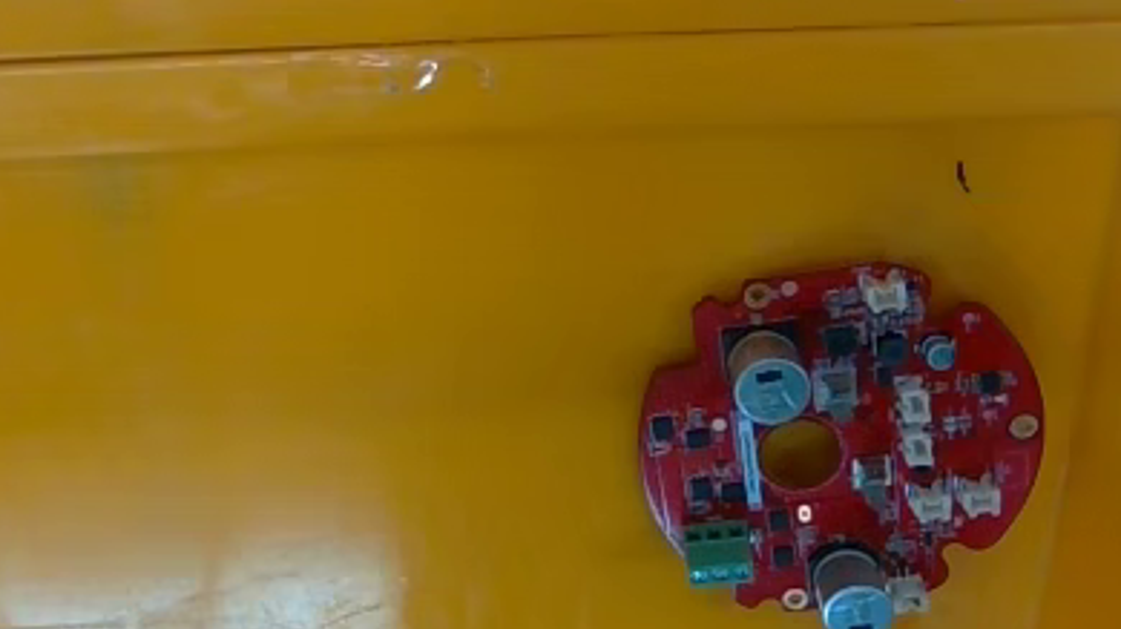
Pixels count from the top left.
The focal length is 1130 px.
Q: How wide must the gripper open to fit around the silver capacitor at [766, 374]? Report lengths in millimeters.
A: 16 mm
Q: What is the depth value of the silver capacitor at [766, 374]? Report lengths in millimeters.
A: 242 mm
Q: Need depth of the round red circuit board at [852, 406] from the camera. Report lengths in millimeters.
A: 255 mm
